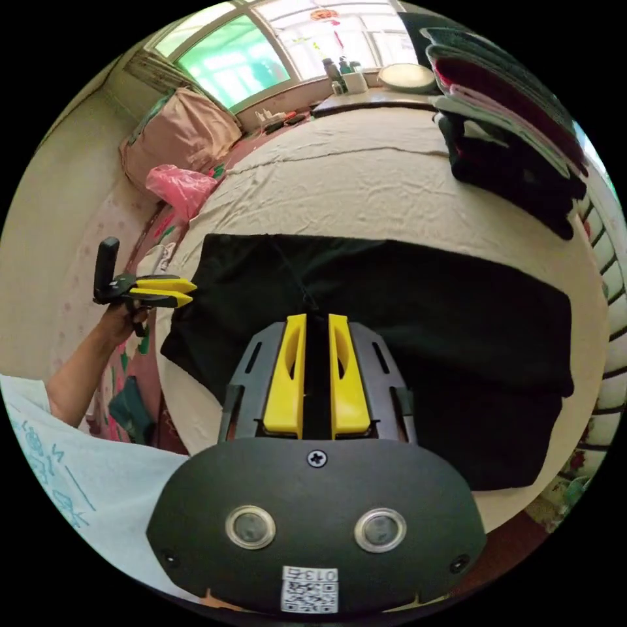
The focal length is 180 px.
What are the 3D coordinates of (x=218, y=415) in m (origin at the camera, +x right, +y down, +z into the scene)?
(-0.153, 0.151, 0.243)

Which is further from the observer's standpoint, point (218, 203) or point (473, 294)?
point (218, 203)

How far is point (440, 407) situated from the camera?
15.4cm

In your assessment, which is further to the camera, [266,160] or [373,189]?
[266,160]

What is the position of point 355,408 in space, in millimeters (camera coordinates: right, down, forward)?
(16, 34, 65)

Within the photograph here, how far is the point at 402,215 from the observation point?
0.236 m

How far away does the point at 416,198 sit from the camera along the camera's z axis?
0.776 feet

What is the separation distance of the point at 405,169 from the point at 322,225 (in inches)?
8.53

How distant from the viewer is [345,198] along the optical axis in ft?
0.921

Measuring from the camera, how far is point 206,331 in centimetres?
28.6

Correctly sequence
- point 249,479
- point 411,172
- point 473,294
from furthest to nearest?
point 411,172 → point 473,294 → point 249,479

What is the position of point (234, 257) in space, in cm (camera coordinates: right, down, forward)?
(-15.5, -12.1, 31.9)

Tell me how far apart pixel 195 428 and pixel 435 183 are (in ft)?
2.030

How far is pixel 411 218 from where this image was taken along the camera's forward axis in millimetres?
230

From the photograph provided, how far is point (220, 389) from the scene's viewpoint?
23.7 cm

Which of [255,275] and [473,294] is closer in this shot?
[473,294]

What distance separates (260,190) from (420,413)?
1.762ft

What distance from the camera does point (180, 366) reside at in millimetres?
291

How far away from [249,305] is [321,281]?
0.373ft

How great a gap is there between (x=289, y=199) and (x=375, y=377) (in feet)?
1.248

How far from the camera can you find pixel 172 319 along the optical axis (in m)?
0.334

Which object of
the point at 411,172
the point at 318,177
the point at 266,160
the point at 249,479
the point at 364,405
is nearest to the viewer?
the point at 249,479

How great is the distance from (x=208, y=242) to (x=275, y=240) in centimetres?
19.1
